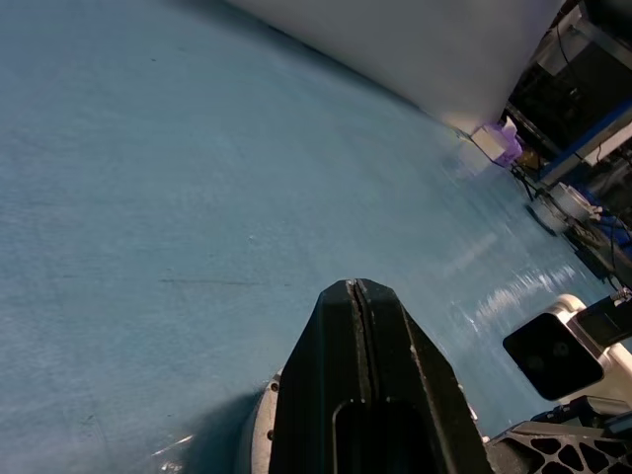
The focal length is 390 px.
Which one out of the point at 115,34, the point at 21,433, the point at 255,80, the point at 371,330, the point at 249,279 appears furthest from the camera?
the point at 255,80

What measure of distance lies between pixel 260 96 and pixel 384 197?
145mm

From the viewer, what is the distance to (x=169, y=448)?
0.438ft

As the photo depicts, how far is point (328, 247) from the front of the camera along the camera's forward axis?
10.30 inches

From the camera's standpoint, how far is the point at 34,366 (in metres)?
0.125

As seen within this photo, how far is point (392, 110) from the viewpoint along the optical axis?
57.1 cm

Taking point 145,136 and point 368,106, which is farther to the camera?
point 368,106

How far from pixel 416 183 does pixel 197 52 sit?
267mm

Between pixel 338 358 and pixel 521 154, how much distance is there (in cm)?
99.4

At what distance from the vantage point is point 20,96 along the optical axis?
18.5 cm

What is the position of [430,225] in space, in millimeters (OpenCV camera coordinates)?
(117, -14, 399)

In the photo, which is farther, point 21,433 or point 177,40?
point 177,40

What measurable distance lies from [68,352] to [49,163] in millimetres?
90

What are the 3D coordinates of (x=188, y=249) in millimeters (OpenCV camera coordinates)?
(-62, 5, 191)

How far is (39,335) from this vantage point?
0.430 feet

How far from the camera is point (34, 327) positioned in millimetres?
131

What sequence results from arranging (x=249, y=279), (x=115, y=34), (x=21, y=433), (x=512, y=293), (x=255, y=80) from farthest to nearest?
(x=512, y=293)
(x=255, y=80)
(x=115, y=34)
(x=249, y=279)
(x=21, y=433)

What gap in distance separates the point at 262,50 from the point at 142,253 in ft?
1.000

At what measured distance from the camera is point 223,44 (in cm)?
35.4

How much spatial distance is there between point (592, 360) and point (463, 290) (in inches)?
6.52

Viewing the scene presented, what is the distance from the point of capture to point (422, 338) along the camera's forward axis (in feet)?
0.252

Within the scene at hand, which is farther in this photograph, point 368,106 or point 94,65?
point 368,106

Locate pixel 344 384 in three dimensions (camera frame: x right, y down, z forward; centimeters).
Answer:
(0.5, 2.3, 6.2)
